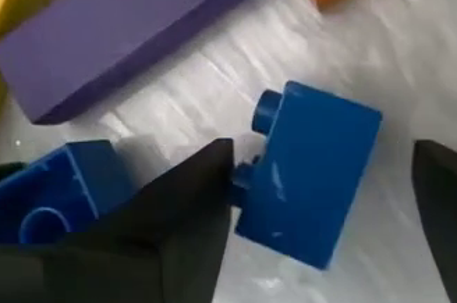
The longest side of the short blue block at (296, 186) is approximately 34 millimeters.
The true width of the short blue block at (296, 186) is 20 millimeters.
Seen from the camera, the short blue block at (296, 186) lies at a depth of 92 millimeters.
